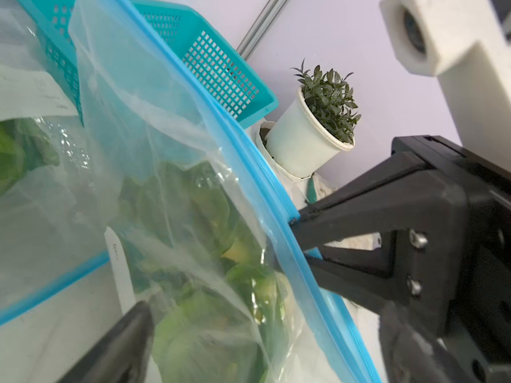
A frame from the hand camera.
the blue zip strip located at (268,196) depth value ... 13.5cm
the blue zip strip located at (268,196) vertical alignment error from the gripper axis, hand camera ... up: 1.1cm
the blue zip strip located at (268,196) left-right offset from the jaws ... left: 0.2cm
